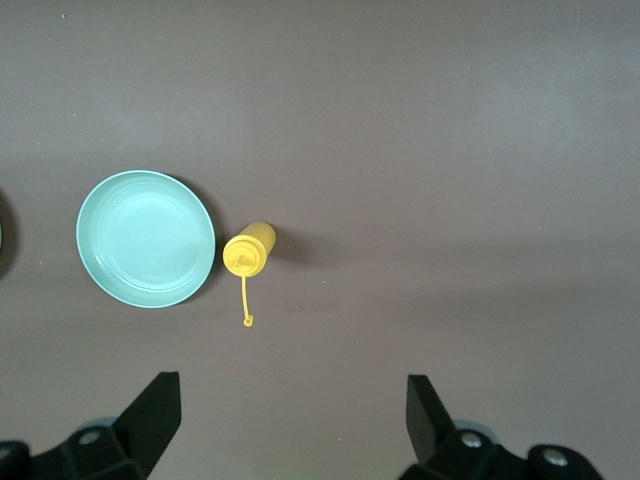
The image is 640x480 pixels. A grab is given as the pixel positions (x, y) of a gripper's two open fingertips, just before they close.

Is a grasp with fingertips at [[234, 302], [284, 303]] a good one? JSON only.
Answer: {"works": false, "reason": "off_balance"}

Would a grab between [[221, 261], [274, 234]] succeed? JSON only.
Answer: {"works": true}

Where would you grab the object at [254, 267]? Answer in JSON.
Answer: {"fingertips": [[215, 261], [283, 263]]}

